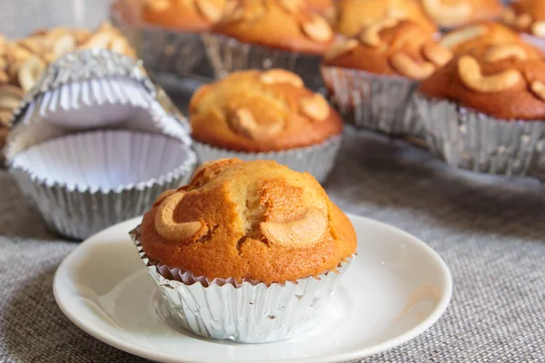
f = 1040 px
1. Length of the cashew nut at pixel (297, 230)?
2.0 cm
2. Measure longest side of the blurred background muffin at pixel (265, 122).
7.2 cm
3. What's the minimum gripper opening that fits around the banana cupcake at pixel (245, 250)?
7.0 cm
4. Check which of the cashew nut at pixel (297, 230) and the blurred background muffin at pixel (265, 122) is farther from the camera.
the blurred background muffin
